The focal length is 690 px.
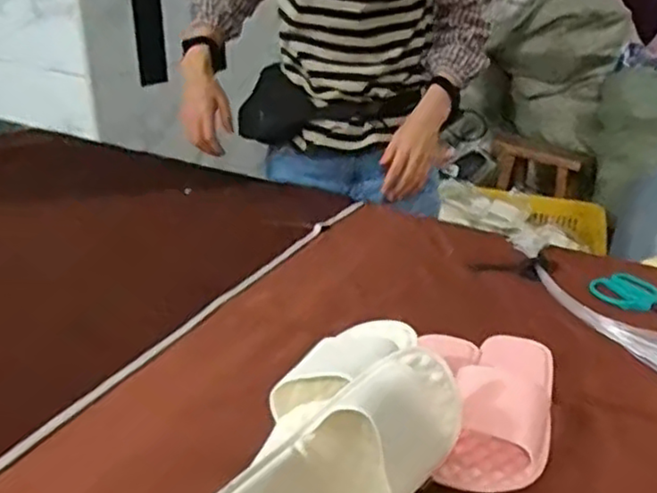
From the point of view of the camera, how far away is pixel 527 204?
2.13 meters

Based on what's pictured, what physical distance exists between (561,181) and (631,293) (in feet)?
5.33

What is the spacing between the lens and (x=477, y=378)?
0.60 metres

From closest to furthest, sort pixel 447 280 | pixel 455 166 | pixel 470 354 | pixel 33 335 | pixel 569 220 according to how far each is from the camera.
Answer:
pixel 470 354 < pixel 447 280 < pixel 33 335 < pixel 569 220 < pixel 455 166

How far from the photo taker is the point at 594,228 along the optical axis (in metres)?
2.17

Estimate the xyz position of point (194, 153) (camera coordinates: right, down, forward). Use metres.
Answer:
(-0.287, -0.205, 1.609)

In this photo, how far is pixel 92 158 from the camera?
135.0cm

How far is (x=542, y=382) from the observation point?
66.2cm

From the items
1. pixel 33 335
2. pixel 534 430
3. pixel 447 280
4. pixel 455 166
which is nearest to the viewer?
pixel 534 430

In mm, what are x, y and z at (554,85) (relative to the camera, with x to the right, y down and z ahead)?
(878, -626, 2584)

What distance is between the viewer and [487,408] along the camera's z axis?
57.8 cm

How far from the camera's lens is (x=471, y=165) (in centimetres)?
260.9

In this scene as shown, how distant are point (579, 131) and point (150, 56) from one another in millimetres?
1683

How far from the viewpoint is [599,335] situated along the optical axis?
76.6 cm

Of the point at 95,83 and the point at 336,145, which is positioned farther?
the point at 95,83

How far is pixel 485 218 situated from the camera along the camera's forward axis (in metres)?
2.13

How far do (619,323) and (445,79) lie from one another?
58.0 cm

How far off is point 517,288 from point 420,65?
53.3 cm

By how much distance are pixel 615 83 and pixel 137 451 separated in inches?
90.57

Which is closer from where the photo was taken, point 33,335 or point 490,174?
point 33,335

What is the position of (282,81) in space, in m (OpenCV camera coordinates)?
(-0.075, -0.295, 1.284)

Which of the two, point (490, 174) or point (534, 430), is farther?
point (490, 174)

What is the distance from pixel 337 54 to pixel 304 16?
3.19 inches
